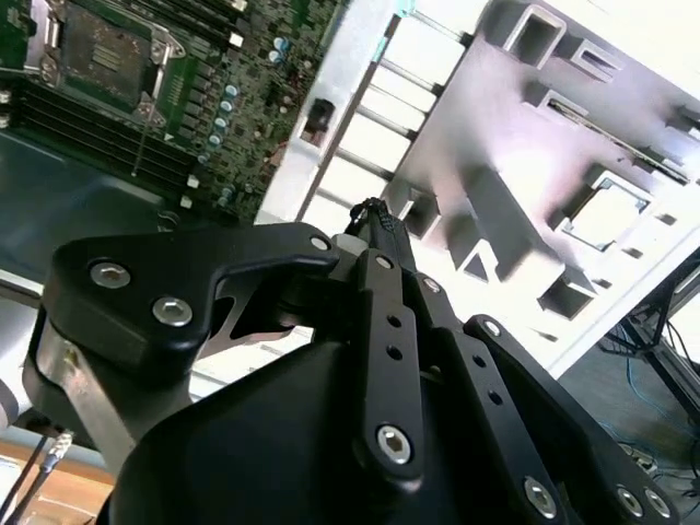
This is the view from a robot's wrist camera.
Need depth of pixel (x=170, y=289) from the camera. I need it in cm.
Maybe 7.9cm.
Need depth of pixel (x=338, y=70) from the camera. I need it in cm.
Maybe 17.3cm.
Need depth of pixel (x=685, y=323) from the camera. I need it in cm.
Maybe 131.5cm.
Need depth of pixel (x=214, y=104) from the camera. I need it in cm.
Maybe 32.8cm.
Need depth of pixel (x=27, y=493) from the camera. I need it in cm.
Maybe 47.6cm.
